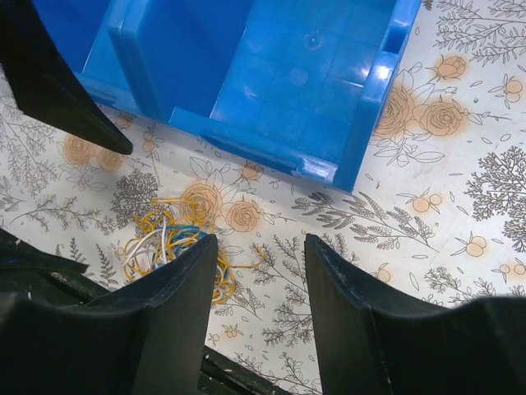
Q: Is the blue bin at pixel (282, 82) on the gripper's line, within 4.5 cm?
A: Yes
